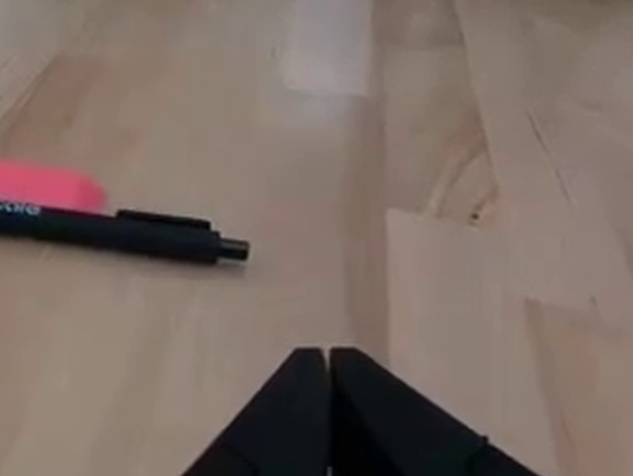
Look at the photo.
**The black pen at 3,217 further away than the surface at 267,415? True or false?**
true

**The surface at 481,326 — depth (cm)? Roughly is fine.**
It's roughly 25 cm from the lens.

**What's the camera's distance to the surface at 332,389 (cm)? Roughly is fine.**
Around 9 cm.

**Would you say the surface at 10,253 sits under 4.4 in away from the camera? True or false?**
false

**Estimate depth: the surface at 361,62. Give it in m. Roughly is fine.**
Around 0.37 m.

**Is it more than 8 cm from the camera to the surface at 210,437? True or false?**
true

